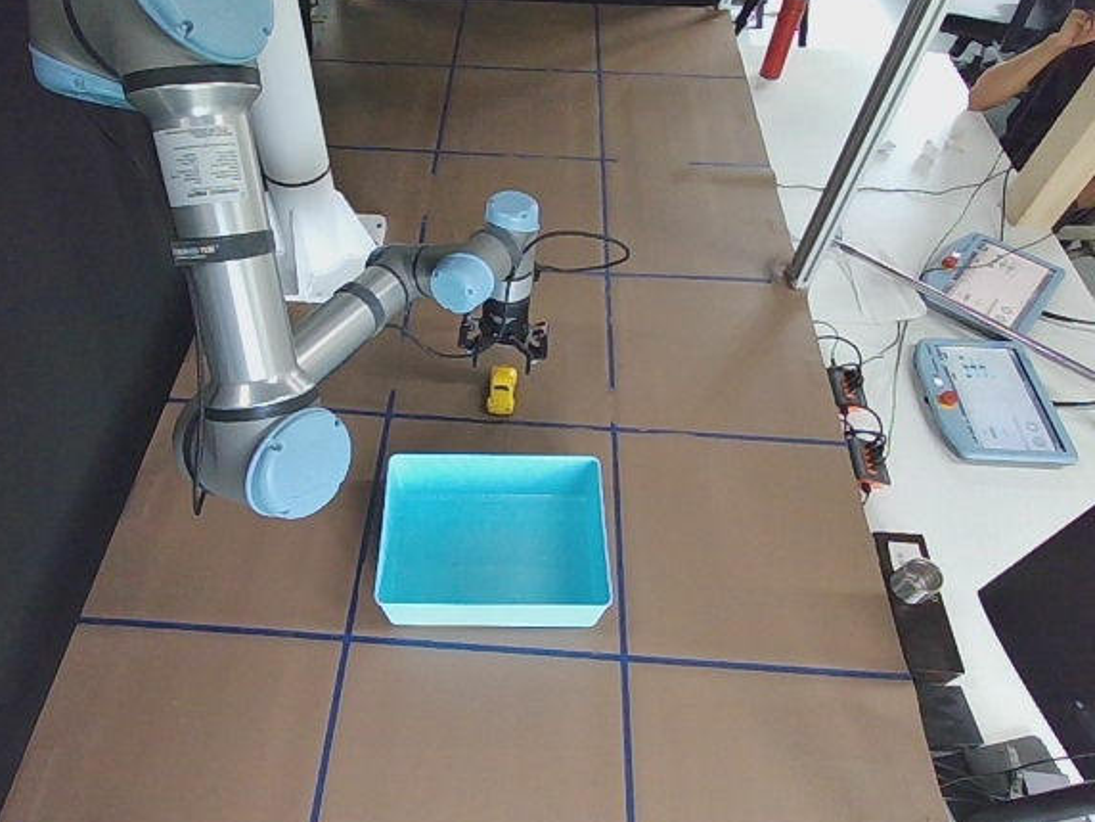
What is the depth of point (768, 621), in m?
1.039
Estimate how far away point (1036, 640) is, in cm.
92.0
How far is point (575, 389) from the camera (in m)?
1.287
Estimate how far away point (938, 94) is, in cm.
206.1
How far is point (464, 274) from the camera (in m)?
0.919
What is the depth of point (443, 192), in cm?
162.4
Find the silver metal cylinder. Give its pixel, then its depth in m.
(919, 579), 1.091 m
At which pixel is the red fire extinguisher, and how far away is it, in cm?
(789, 22), 195.6 cm
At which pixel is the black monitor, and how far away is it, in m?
(1042, 606), 0.903 m
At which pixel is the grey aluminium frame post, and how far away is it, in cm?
(916, 23), 102.6 cm
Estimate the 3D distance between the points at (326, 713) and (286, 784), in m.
0.097
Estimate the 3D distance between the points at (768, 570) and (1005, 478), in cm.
58.3
